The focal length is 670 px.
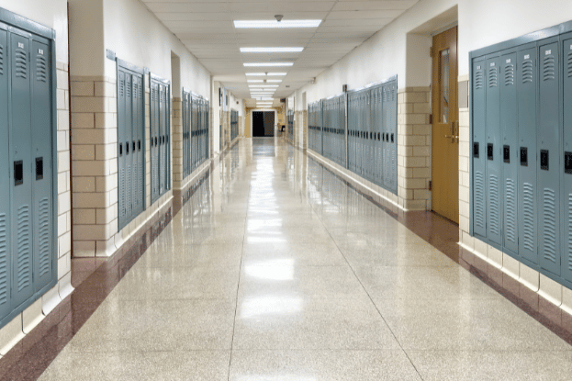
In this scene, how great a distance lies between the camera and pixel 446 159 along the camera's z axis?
8573 millimetres

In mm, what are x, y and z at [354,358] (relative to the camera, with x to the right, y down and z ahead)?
(354, 868, 3454)

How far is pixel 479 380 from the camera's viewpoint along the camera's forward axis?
10.4 feet

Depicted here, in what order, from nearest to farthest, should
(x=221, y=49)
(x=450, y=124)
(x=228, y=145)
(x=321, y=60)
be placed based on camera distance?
(x=450, y=124), (x=221, y=49), (x=321, y=60), (x=228, y=145)

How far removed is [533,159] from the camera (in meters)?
4.87

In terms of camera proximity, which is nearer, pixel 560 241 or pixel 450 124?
pixel 560 241

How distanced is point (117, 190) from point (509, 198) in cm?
364

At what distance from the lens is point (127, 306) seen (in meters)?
4.41

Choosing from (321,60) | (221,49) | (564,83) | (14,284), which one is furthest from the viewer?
(321,60)

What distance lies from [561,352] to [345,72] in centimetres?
1174

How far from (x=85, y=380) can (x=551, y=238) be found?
3197 mm

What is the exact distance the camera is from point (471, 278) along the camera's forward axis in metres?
5.26

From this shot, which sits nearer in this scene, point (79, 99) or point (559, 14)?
point (559, 14)

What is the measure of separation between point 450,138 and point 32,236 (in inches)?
228

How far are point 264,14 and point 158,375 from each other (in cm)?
653

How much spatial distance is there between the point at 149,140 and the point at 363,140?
5450 mm

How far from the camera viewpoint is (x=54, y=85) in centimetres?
428

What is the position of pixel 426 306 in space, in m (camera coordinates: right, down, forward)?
(0.93, 0.77, 4.46)

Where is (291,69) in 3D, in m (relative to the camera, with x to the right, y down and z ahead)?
(0.14, -3.25, 17.97)

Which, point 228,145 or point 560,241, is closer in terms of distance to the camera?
point 560,241

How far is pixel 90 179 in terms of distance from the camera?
6102mm

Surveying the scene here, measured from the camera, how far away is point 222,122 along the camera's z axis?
25811 mm

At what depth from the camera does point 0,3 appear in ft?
11.4
